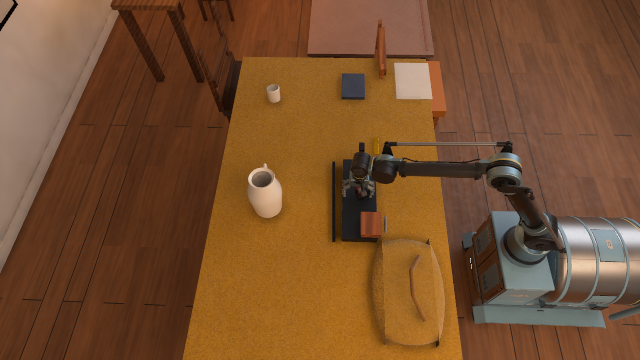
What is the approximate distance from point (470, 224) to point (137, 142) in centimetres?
253.2

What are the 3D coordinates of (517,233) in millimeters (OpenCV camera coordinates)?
(904, 245, 1786)

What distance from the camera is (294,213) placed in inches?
72.72

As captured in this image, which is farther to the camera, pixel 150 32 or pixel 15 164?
pixel 150 32

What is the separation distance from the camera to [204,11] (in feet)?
11.926

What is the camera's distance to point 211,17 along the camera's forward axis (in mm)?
3746

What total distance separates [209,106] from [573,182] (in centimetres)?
279.8

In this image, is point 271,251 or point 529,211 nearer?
point 529,211

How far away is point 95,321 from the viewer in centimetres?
237.2

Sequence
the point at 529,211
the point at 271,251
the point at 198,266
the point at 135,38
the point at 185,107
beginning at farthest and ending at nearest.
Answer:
1. the point at 185,107
2. the point at 135,38
3. the point at 198,266
4. the point at 271,251
5. the point at 529,211

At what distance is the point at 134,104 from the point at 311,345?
2.585m

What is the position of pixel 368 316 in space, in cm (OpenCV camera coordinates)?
(20.0, 56.2, 160.6)

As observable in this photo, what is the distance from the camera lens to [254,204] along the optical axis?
1.721 meters

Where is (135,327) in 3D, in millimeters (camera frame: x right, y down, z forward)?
(-1110, 887, 2348)

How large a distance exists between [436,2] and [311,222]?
296.4cm

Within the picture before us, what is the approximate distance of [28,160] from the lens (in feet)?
9.090

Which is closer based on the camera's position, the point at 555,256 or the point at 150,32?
the point at 555,256

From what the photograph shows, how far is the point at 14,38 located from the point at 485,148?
3.381m

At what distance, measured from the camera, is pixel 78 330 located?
2.349 metres

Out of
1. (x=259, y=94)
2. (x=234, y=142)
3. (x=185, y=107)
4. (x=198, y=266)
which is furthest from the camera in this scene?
(x=185, y=107)

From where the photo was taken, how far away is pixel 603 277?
1789 mm

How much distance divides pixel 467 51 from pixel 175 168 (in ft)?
8.665

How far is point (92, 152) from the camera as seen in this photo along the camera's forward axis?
299.7 centimetres
